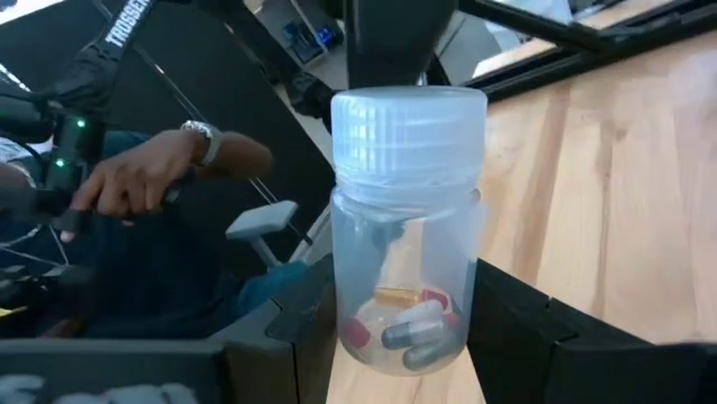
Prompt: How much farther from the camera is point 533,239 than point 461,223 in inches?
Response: 9.7 inches.

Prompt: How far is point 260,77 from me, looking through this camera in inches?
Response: 87.1 inches.

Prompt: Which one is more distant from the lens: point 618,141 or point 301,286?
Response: Point 618,141.

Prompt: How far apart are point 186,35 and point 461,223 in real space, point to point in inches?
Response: 89.2 inches.

